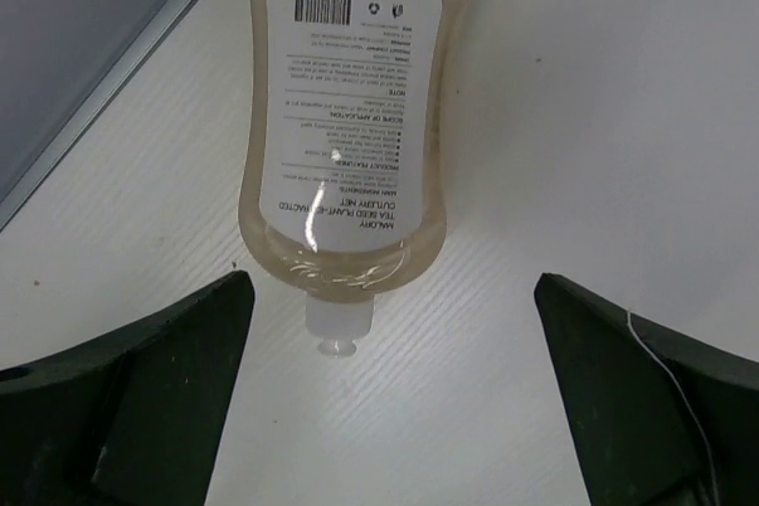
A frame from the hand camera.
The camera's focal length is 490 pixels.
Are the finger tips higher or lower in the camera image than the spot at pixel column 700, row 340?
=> Higher
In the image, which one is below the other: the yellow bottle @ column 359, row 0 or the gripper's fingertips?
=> The gripper's fingertips
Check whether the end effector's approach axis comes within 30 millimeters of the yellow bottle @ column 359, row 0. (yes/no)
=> No
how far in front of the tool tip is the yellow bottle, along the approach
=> 100 millimeters
